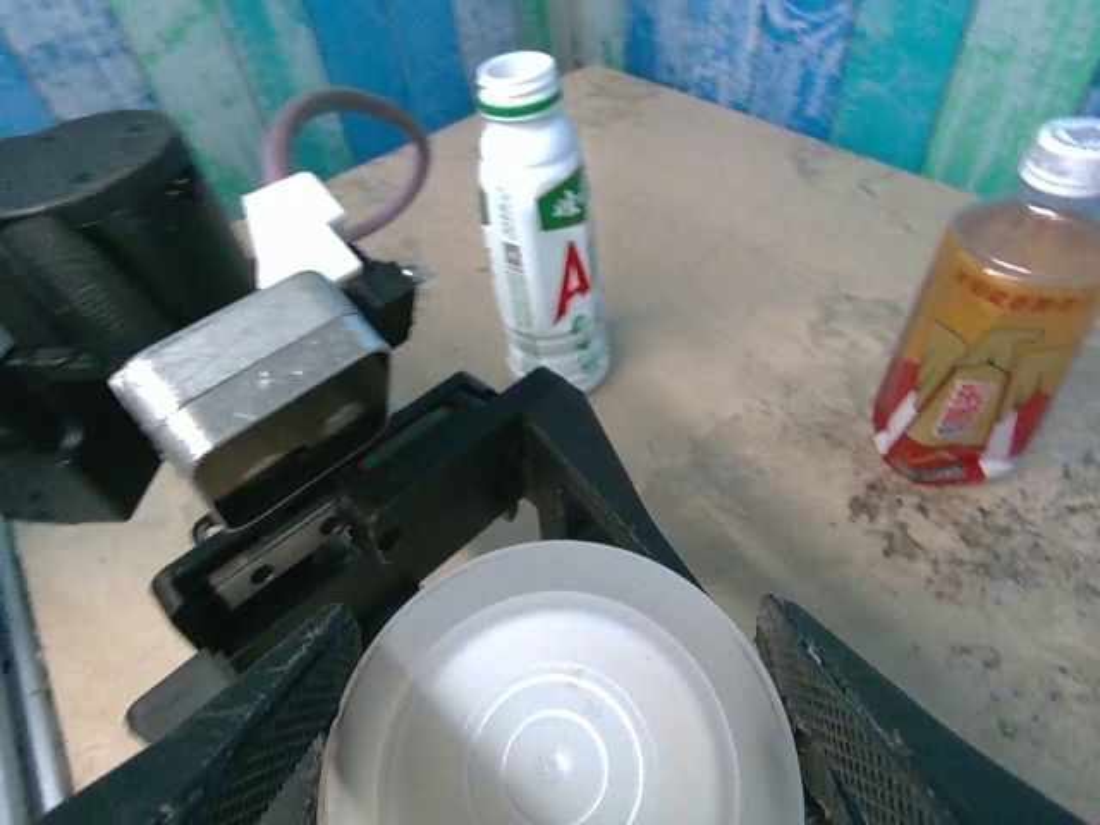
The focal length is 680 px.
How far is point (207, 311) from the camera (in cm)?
19.0
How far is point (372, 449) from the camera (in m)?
0.179
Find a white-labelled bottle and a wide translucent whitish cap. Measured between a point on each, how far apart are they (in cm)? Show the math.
White-labelled bottle: at (542, 226), depth ≈ 34.4 cm
Wide translucent whitish cap: at (559, 696), depth ≈ 8.1 cm
Offset across the image ≈ 12.8 cm
Depth offset = 34.4 - 8.1 = 26.3 cm
Distance = √(offset across the image² + depth offset²) = √(12.8² + 26.3²) = 29.2 cm
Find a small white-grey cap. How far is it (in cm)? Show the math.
Location: (1066, 155)
Edge pixels: (1059, 119), (1059, 196)
Size in the image = 196 - 119 = 77 px
Physical size ≈ 3.0 cm
Distance from the camera = focal length · physical size / size in the image = 680 · 3.0 / 77 = 26.5 cm
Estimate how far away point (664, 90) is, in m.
0.742
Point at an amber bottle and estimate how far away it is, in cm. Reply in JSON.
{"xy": [980, 336], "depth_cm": 28.8}
